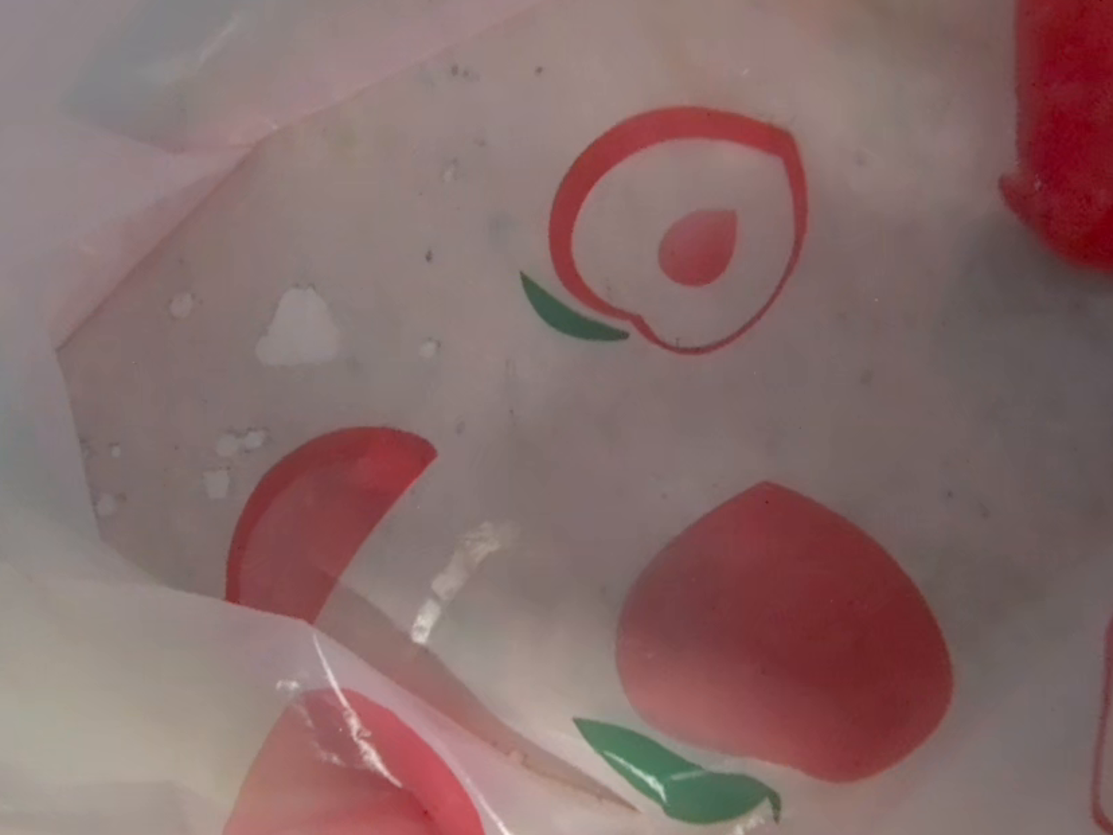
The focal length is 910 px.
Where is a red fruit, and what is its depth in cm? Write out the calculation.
Pixel: (782, 654)
Edges: (735, 755), (851, 523)
Size in pixels = sqrt((851 - 735)^2 + (755 - 523)^2) = 259 px
Real size ≈ 4.6 cm
Depth = focal length * real size / size in pixels = 910 * 4.6 / 259 = 16.2 cm
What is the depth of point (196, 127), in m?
0.216
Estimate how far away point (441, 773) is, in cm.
18.6
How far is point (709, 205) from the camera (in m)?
0.179
